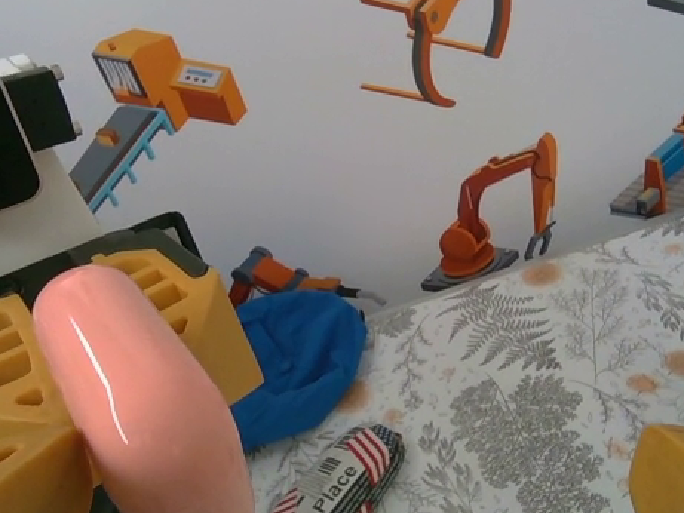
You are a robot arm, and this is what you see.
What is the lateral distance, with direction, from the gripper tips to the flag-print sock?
2.3 cm to the left
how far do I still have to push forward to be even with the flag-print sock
22.9 cm
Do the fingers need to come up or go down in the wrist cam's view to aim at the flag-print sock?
Down
